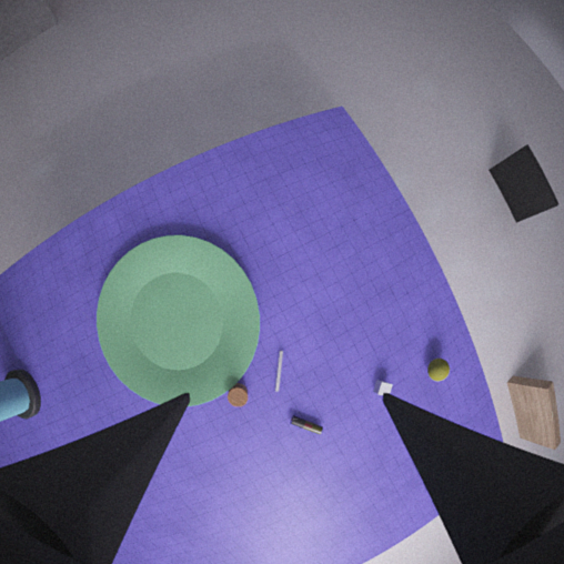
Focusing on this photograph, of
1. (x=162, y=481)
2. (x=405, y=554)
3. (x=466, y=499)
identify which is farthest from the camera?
(x=405, y=554)

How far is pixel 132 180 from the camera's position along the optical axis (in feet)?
3.481

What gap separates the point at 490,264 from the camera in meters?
1.213

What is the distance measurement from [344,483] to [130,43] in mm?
2176

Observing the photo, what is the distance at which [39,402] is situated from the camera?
13.75 inches

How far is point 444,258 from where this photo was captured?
3.870ft

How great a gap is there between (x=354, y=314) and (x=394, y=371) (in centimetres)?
11.9

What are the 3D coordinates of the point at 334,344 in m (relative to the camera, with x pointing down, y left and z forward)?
(0.095, -0.080, 0.428)

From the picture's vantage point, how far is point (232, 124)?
44.99 inches

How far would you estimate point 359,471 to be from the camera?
0.405 metres

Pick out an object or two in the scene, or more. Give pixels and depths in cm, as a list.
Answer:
- plate [178,320]: 40.2 cm
- cylinder [238,395]: 37.5 cm
- block [382,388]: 40.8 cm
- battery [306,424]: 39.5 cm
- ball [439,369]: 40.6 cm

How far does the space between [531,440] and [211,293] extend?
1.841 m

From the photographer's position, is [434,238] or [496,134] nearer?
[434,238]

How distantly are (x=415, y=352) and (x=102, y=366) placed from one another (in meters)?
0.509

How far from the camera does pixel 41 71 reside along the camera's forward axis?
106.8 cm

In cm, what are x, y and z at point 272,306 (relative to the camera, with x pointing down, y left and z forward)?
(3.7, 1.4, 42.5)

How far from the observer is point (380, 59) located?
132.0cm

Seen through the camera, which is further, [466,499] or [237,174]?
[237,174]
